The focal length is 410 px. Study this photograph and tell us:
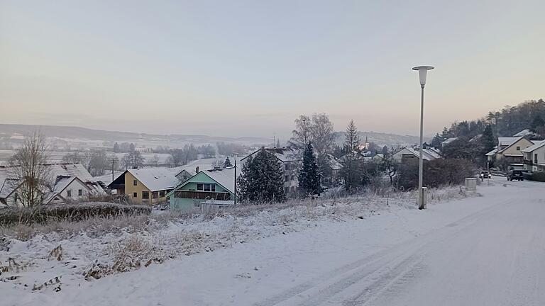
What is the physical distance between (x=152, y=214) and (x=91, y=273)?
673 centimetres

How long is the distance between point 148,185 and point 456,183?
34576 millimetres

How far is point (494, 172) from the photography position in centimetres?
6594

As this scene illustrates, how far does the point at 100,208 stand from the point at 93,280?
1085 cm

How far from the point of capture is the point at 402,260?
7.29m

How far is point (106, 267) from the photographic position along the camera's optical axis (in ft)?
18.9

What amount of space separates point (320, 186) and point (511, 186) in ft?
62.5

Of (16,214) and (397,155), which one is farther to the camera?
(397,155)

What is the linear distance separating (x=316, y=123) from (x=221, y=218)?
46103mm

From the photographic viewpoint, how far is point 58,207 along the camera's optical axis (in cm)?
1479

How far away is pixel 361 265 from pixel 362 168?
133ft

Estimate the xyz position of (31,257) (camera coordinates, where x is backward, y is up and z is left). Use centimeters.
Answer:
(-609, -156, 359)

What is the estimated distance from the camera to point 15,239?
6.99m

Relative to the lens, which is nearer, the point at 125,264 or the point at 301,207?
the point at 125,264

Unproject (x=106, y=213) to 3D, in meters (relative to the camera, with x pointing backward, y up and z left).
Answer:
(-13.92, -2.07, 5.68)

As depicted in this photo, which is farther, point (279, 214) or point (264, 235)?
point (279, 214)

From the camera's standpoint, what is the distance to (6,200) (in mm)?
25609

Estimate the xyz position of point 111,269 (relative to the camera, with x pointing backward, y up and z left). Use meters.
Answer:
(-5.73, -1.64, 2.26)

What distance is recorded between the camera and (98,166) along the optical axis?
70750 millimetres

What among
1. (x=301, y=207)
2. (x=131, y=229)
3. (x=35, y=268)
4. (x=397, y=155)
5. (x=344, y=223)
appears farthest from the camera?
(x=397, y=155)

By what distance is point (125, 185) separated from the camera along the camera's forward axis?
5109 centimetres

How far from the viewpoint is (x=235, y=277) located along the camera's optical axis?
5930 mm

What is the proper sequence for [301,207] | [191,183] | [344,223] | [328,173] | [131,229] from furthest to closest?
1. [328,173]
2. [191,183]
3. [301,207]
4. [344,223]
5. [131,229]
